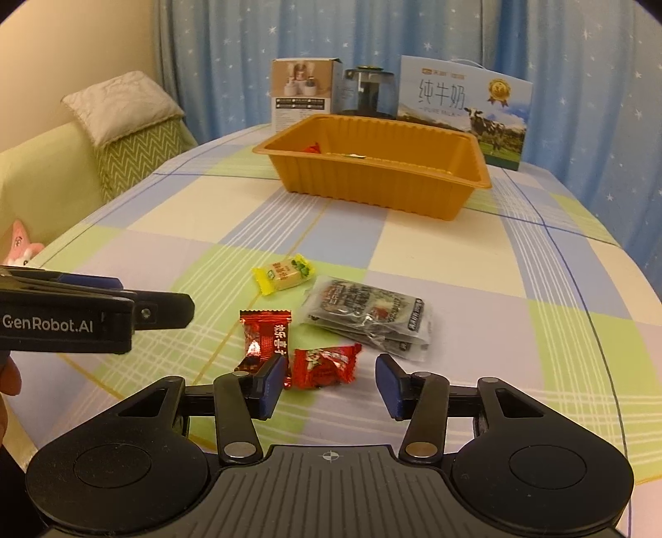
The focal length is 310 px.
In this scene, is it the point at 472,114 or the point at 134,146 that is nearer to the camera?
the point at 472,114

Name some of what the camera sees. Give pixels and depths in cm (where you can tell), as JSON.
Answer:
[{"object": "checked worktop", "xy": [413, 232], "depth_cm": 31.6}, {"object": "dark glass jar", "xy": [368, 93]}, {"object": "milk carton", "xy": [467, 111], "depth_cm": 50.6}, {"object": "white box", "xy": [302, 93], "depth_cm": 57.0}, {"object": "yellow candy", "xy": [283, 273], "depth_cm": 23.7}, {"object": "orange tray", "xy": [381, 182], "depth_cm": 32.6}]

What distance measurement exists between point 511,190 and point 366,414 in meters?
0.464

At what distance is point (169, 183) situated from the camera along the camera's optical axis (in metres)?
0.431

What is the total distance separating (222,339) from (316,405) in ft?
0.264

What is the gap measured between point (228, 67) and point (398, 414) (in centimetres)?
142.8

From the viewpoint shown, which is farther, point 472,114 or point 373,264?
point 472,114

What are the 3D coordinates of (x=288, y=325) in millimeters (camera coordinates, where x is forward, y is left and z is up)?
(209, 29, -27)

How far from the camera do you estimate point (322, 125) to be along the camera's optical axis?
1.553ft

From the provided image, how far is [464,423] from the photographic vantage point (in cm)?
15.0

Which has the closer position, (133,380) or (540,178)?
(133,380)

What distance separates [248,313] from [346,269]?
3.92 inches

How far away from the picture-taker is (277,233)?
30.7cm

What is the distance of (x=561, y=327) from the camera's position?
208 mm

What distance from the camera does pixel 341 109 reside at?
1.926ft

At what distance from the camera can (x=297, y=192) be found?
15.23 inches

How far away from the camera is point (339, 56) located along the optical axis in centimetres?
78.4

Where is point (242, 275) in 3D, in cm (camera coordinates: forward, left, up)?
(25.5, 7.5, 0.9)
